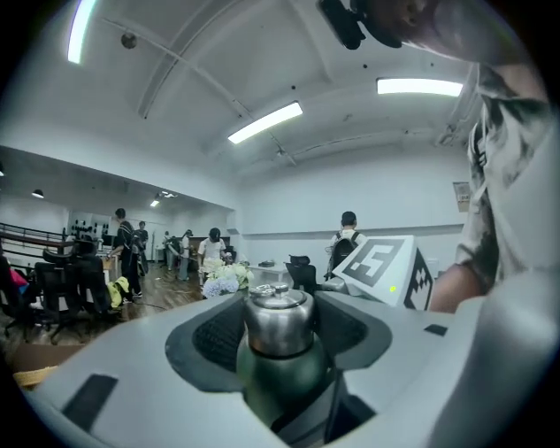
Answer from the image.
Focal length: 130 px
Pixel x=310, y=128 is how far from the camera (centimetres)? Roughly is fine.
around 213 cm
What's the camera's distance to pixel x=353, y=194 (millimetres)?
around 2280 mm
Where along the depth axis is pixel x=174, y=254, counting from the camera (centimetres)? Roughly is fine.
around 356 cm
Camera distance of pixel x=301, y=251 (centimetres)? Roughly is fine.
around 270 cm
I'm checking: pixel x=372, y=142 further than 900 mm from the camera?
yes
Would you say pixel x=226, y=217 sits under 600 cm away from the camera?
yes
